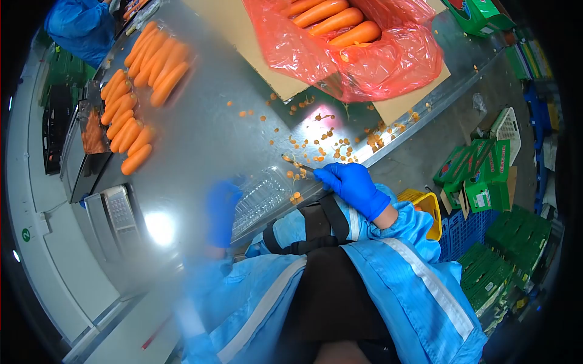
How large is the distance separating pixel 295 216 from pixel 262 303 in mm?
241

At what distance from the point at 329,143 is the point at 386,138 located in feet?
0.530

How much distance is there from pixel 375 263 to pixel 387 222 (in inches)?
5.56

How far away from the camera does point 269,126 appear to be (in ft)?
1.524

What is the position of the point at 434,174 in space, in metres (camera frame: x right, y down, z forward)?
(1.163, -0.027, 1.114)

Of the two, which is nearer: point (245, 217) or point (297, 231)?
point (297, 231)

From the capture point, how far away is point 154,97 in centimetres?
43.0

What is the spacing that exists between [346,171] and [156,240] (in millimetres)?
714

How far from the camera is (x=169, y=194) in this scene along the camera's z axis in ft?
1.736

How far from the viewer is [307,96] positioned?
43.7 centimetres

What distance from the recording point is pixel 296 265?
0.230m

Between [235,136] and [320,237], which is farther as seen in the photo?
[235,136]

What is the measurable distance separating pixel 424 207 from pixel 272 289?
4.302ft

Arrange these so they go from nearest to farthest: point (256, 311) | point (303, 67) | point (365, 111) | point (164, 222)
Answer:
point (256, 311) → point (303, 67) → point (365, 111) → point (164, 222)

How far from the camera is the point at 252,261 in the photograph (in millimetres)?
263

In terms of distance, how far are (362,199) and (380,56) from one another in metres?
0.256

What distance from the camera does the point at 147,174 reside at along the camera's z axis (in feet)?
1.747

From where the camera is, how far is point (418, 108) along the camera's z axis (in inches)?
16.15

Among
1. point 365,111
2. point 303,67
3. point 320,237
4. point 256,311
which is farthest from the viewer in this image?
point 365,111

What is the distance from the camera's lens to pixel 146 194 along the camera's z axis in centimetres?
55.1

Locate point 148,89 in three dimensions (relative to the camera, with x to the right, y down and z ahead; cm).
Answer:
(-49.1, -31.9, 48.3)

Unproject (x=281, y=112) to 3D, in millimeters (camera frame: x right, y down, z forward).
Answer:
(-8, -166, 455)

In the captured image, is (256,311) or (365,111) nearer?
(256,311)
